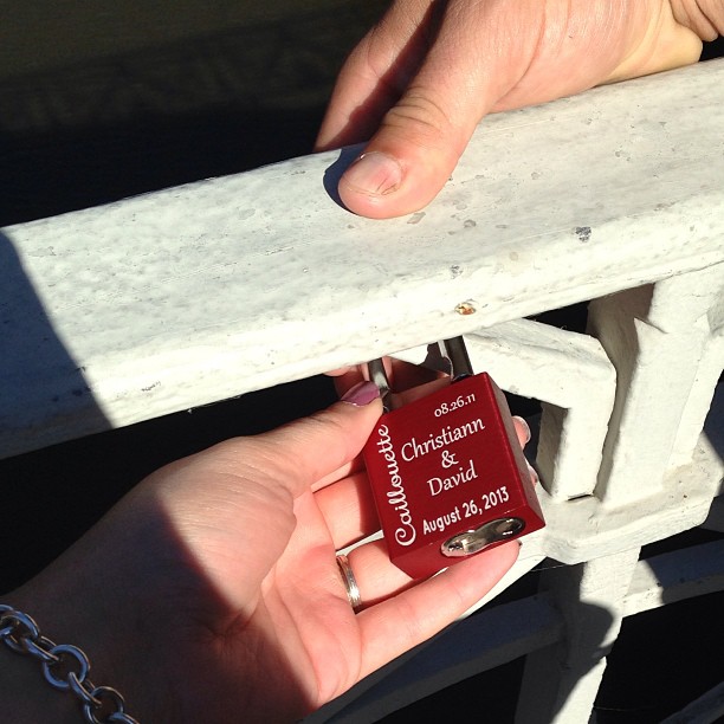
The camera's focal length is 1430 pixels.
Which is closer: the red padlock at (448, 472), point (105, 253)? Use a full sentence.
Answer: In this photo, of the red padlock at (448, 472) and point (105, 253), the one closer to the camera is point (105, 253).
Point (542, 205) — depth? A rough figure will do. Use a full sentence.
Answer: From where the picture was taken, point (542, 205) is about 34 centimeters away.
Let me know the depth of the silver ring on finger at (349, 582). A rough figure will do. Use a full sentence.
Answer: Seen from the camera, the silver ring on finger at (349, 582) lies at a depth of 45 centimeters.
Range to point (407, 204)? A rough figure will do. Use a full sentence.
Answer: Measured from the camera, point (407, 204) is 34 centimeters away.
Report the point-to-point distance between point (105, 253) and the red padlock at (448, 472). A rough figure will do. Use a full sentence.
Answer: The red padlock at (448, 472) lies at a distance from point (105, 253) of about 12 centimeters.
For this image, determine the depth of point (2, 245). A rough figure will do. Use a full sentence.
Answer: Point (2, 245) is at a depth of 34 centimeters.
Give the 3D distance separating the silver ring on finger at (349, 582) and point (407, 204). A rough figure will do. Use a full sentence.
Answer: The vector from the silver ring on finger at (349, 582) to point (407, 204) has a length of 15 centimeters.
